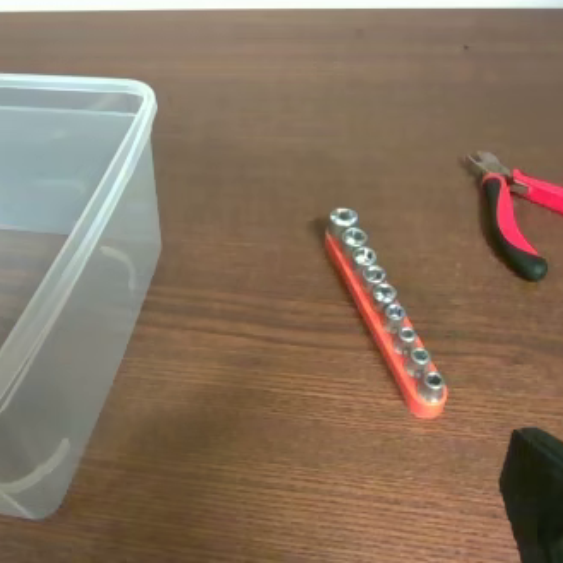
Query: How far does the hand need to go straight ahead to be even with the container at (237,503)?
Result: 8.9 cm ahead.
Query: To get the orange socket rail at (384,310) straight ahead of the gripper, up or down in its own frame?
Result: For pointing at the orange socket rail at (384,310), the required vertical shift in the end effector's frame is down.
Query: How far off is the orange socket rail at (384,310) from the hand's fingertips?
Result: The orange socket rail at (384,310) is 18.6 cm away.
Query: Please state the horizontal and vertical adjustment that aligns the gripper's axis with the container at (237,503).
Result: Slide 0.2 cm to the right and 11.2 cm down.
